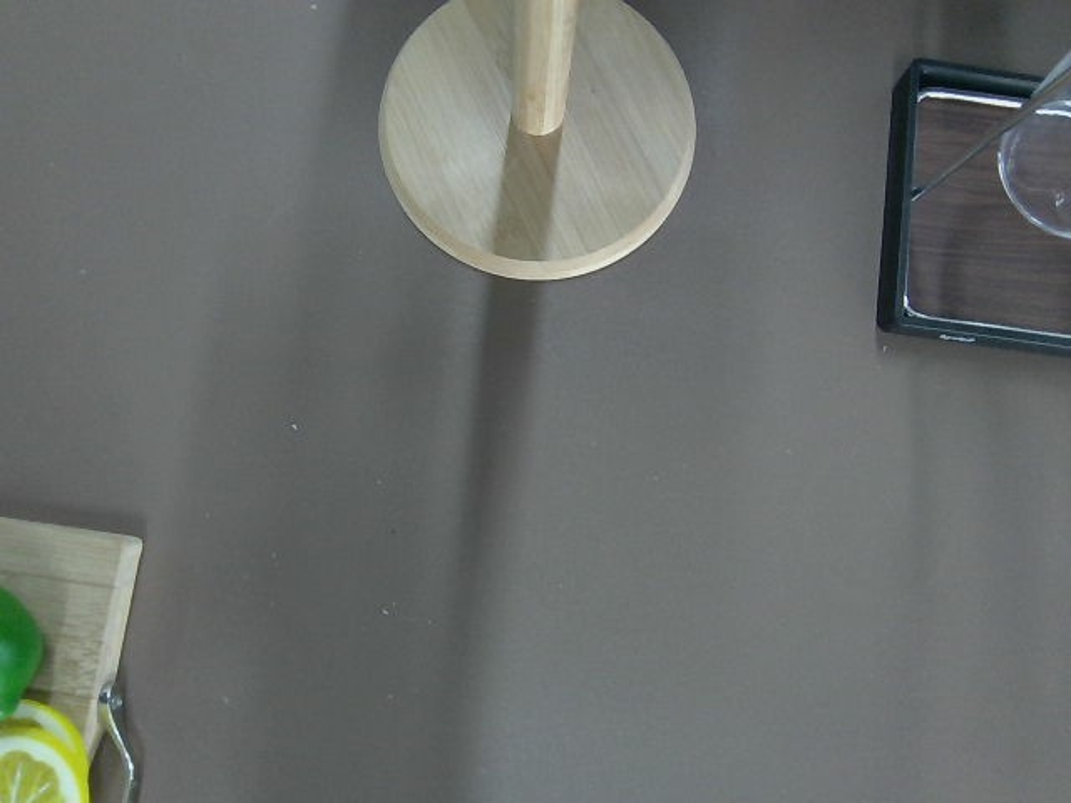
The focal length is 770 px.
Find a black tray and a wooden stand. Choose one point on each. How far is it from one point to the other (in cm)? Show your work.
Black tray: pixel (979, 219), depth: about 37.2 cm
Wooden stand: pixel (536, 136), depth: about 36.4 cm
Gap across the image: about 21.7 cm
Depth gap = 37.2 - 36.4 = 0.8 cm
Straight-line distance = sqrt(gap across the image^2 + depth gap^2) = sqrt(21.7^2 + 0.8^2) = 21.7 cm
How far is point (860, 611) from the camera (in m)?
0.346
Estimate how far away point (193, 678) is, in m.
0.334
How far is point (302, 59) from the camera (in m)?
0.380
